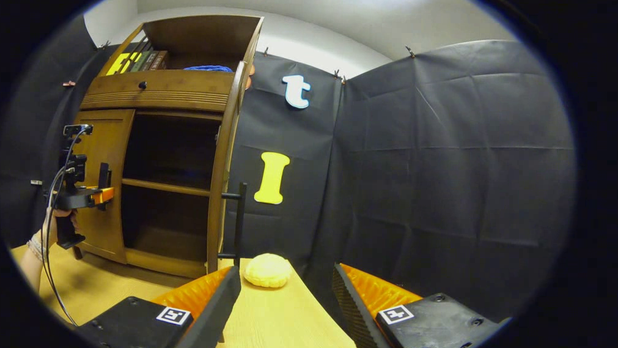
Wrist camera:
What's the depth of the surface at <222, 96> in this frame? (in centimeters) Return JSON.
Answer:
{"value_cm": 45.3}
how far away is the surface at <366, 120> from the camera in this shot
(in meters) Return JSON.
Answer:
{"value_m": 1.076}
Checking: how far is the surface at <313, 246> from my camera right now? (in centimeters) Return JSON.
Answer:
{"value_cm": 122.9}
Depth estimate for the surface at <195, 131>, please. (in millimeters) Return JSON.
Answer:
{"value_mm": 629}
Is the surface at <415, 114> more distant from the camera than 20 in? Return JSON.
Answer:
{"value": true}
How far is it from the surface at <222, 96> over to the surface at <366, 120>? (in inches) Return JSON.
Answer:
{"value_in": 33.5}
